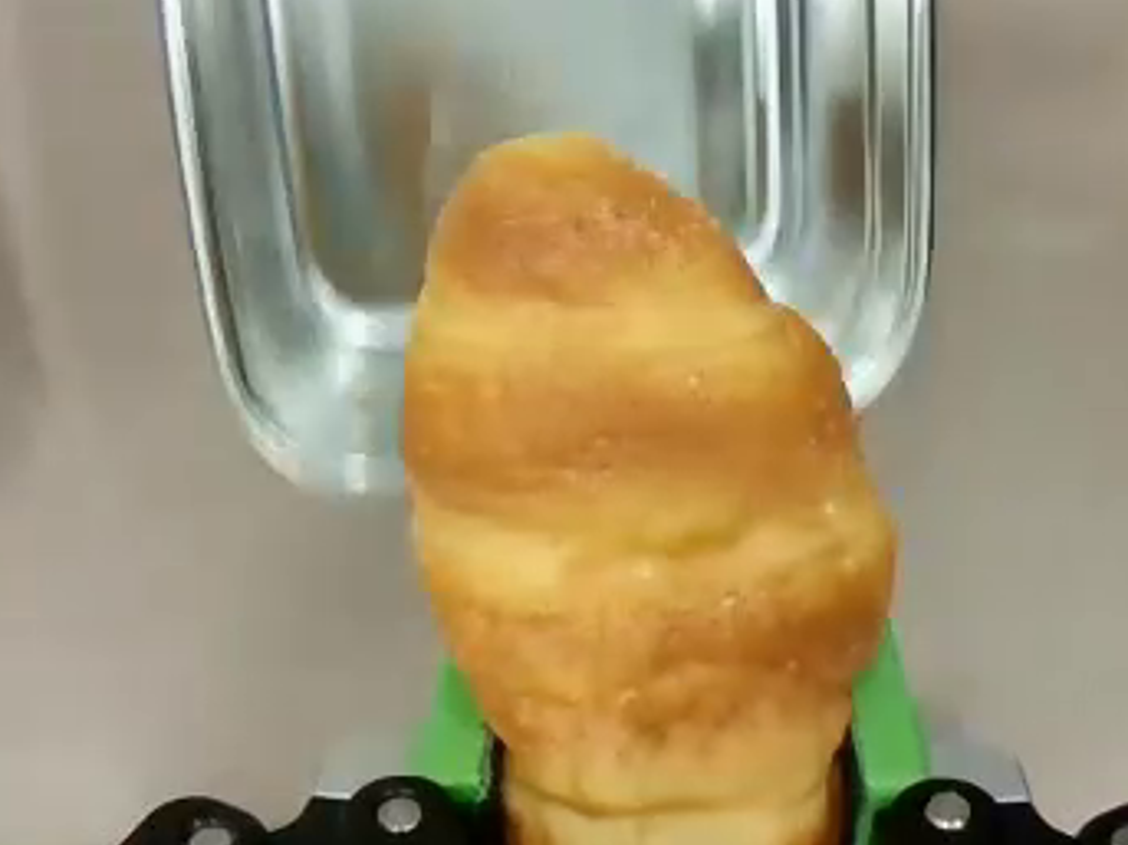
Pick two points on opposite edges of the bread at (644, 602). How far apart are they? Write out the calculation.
True size ≈ 4.3 cm
Endpoints: (448, 645), (892, 550)
Size in pixels = √((892 − 448)² + (645 − 550)²) = 454 px
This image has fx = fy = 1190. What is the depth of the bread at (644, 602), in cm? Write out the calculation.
Depth = focal length × true size / size in pixels = 1190 × 4.3 / 454 = 11.3 cm
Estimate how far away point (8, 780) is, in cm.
25.6
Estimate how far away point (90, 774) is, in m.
0.261
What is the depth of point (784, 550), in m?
0.105
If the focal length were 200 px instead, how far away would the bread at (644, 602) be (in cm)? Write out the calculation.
Depth = focal length × true size / size in pixels = 200 × 4.3 / 454 = 1.9 cm
